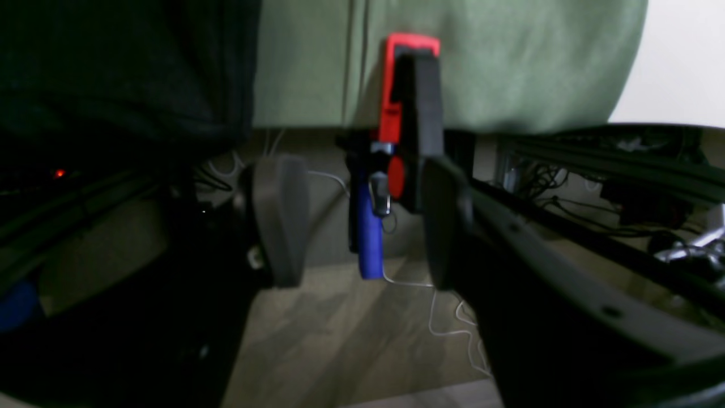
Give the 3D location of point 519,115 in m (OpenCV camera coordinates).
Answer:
(0.094, -0.053, 0.186)

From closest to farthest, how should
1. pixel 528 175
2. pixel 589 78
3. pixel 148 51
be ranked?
pixel 148 51
pixel 589 78
pixel 528 175

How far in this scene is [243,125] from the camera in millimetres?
153

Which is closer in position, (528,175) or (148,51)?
(148,51)

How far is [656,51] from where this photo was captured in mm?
205

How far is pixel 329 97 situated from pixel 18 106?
13.5cm

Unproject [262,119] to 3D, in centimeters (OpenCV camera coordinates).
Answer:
(-5.3, -4.5, 16.4)

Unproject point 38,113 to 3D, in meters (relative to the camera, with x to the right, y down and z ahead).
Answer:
(-0.140, -0.039, 0.131)

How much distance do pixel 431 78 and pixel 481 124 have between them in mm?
54

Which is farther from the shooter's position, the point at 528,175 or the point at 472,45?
the point at 528,175

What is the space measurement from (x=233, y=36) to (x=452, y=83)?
112mm

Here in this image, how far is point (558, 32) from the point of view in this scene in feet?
0.58

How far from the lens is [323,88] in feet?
0.54

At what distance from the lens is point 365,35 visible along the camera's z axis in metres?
0.16

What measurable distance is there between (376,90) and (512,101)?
8.1 cm

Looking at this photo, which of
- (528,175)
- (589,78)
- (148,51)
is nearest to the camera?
(148,51)

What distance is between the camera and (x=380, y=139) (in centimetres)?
17.5

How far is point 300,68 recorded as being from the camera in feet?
0.52

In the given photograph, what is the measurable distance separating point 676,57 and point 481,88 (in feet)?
0.53

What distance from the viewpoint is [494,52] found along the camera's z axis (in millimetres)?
171

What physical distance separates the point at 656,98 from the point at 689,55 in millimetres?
41

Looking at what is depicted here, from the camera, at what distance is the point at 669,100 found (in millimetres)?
218
